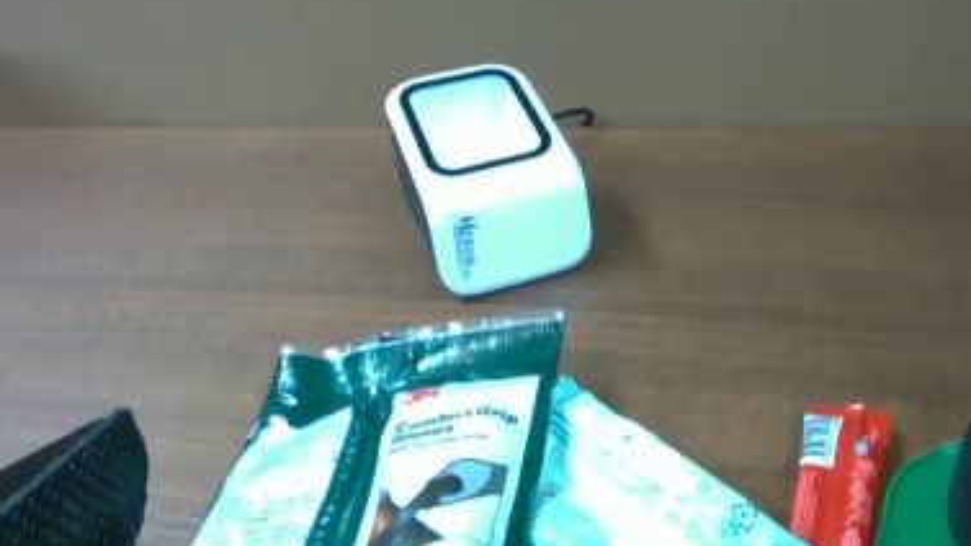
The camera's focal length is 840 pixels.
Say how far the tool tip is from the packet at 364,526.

8.7 inches.

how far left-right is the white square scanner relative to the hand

Left by 1.4 inches.

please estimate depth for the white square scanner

17.9 inches.

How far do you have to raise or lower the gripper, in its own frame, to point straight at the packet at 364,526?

Down by 6.4 inches.

